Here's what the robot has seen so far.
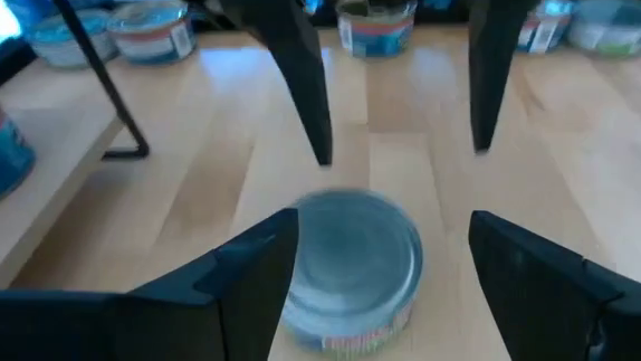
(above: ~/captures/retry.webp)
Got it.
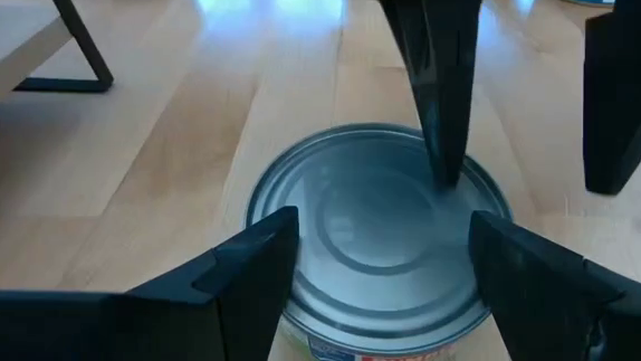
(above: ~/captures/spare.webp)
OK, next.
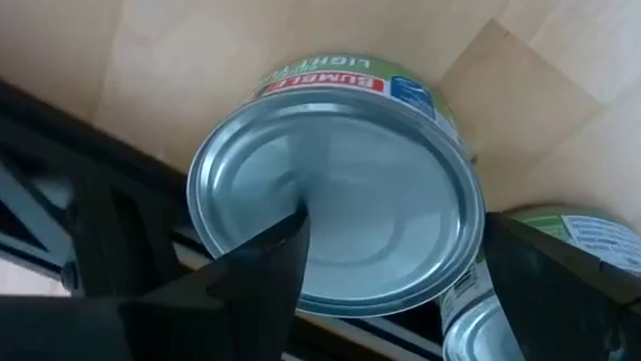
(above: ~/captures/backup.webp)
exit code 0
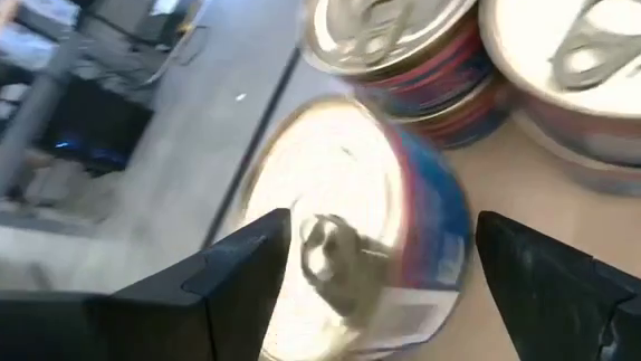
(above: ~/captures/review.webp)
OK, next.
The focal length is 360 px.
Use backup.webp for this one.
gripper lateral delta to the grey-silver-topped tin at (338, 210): left: 14 millimeters
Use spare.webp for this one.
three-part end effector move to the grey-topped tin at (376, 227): left: 2 millimeters, then down: 3 millimeters, then forward: 5 millimeters
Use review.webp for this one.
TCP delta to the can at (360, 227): left: 8 millimeters, then down: 0 millimeters, then back: 0 millimeters
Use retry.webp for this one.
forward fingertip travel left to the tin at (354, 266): 47 millimeters
